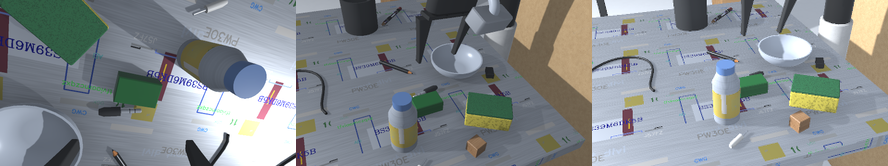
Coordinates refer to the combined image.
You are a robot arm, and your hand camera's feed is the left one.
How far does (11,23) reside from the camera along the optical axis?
18.5cm

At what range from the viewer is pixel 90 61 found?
21.5 centimetres

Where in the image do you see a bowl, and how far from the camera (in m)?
[32, 135], 0.231 m

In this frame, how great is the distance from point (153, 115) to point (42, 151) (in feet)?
0.557

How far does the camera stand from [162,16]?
213mm

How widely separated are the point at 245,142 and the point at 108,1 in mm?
334

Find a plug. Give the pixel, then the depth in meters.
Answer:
(116, 111), 0.233 meters

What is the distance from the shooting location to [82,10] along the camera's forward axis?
0.159 metres

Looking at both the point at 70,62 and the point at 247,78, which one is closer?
the point at 247,78

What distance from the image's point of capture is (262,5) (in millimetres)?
232

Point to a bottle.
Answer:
(221, 68)

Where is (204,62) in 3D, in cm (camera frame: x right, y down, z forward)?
(5.5, -2.0, 16.5)

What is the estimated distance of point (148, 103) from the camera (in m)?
0.222

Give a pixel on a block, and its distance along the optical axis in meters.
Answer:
(136, 90), 0.212 meters

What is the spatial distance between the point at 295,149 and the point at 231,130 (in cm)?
17.5

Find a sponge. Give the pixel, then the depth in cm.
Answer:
(58, 23), 15.9 cm

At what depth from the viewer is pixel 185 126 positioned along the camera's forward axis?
28.1 centimetres

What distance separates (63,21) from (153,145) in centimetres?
22.2

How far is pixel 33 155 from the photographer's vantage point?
240 millimetres

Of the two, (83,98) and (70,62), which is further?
(83,98)

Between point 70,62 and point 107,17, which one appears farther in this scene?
point 107,17

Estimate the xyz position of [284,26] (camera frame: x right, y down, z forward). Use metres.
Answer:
(0.201, -0.083, 0.250)
